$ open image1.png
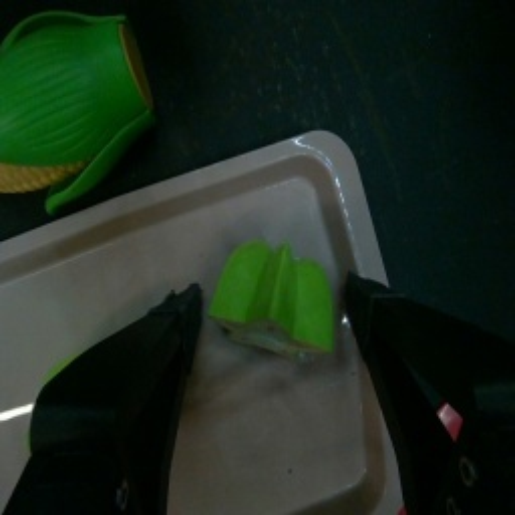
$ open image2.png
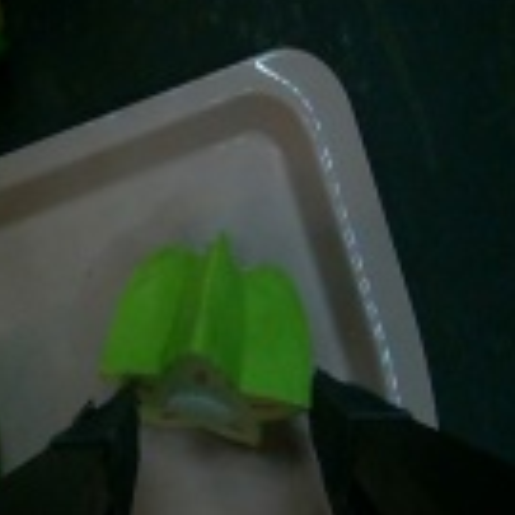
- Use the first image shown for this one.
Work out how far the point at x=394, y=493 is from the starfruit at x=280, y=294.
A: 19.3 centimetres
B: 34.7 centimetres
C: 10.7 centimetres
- C: 10.7 centimetres
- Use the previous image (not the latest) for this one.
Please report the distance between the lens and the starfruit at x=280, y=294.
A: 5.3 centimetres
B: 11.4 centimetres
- B: 11.4 centimetres
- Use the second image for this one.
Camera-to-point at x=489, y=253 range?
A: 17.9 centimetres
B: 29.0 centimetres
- A: 17.9 centimetres
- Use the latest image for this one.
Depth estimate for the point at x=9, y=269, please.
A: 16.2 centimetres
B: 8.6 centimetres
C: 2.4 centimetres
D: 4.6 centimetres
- A: 16.2 centimetres
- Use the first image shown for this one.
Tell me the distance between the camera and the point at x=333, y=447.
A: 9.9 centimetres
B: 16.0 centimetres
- B: 16.0 centimetres
